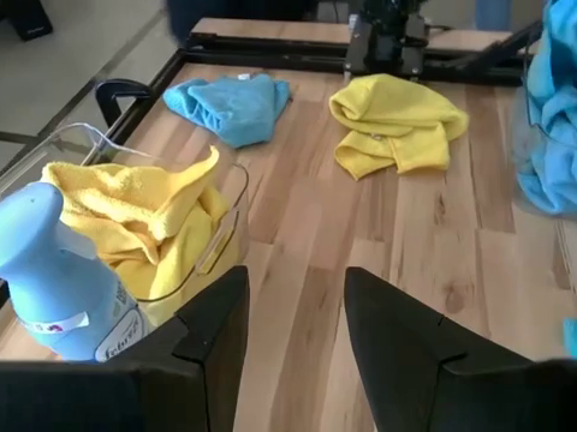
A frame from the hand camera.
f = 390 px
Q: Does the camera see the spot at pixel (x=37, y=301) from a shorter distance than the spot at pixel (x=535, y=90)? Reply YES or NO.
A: YES.
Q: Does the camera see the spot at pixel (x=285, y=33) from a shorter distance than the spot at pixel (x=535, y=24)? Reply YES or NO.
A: NO.
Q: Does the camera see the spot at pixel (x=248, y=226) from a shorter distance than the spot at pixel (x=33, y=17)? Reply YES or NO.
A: YES.
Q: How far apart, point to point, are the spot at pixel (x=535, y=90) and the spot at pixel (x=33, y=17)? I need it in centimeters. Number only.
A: 355.4
